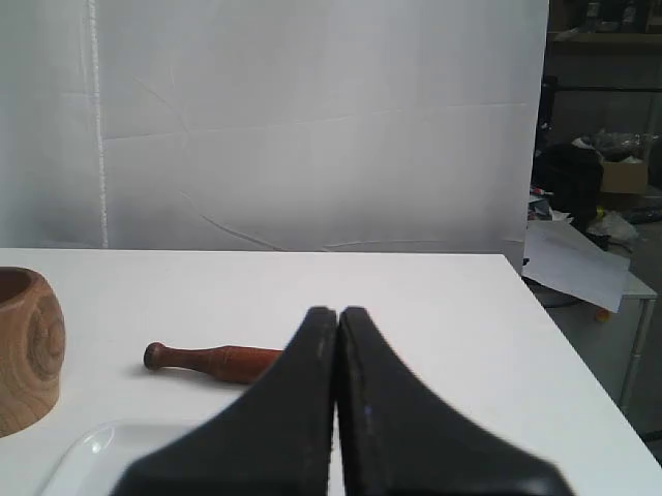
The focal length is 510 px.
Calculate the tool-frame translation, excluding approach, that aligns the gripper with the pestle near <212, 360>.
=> Left by 0.103 meters, then down by 0.197 meters.
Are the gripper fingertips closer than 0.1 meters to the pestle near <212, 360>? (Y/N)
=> N.
